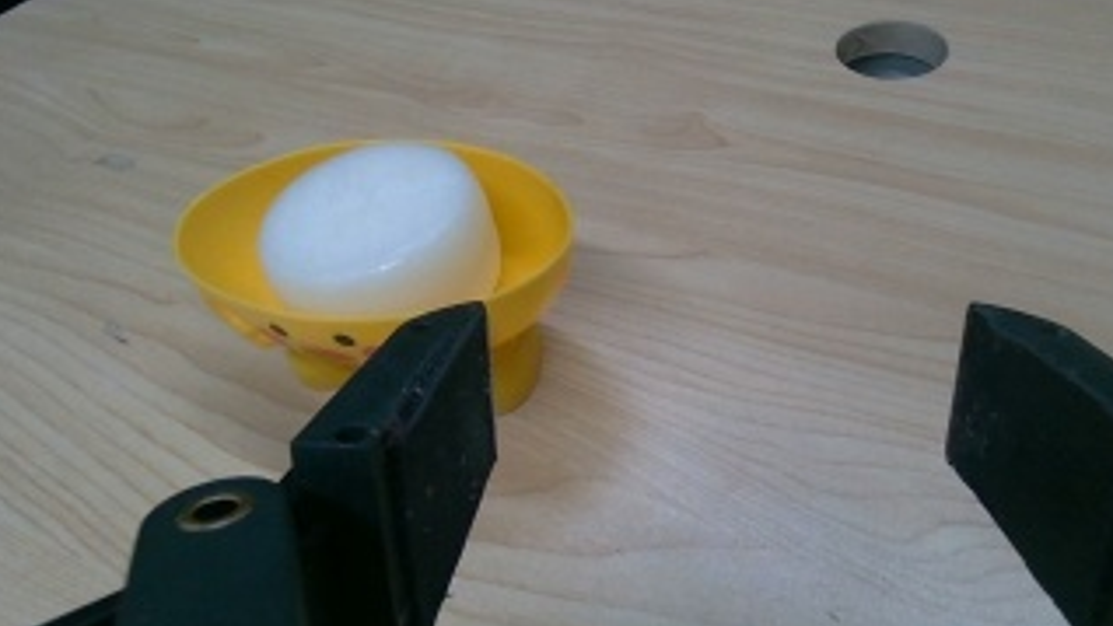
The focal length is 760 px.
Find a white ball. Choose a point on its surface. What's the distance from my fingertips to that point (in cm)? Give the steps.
Where the fingertips would meet: at (719, 386), depth ≈ 11.2 cm
White ball: at (379, 250), depth ≈ 20.3 cm
Forward = object depth - fingertip depth = 20.3 - 11.2 = 9.1 cm
Right of the fingertips ≈ -8.3 cm
Down from the fingertips ≈ -3.0 cm
Straight-line distance = √(forward² + right² + down²) = √(9.1² + (-8.3)² + (-3.0)²) = 12.7 cm
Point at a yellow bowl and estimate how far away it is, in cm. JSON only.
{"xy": [330, 340], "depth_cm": 20.0}
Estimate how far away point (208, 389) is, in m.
0.260
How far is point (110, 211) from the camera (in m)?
0.337
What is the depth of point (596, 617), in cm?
19.5
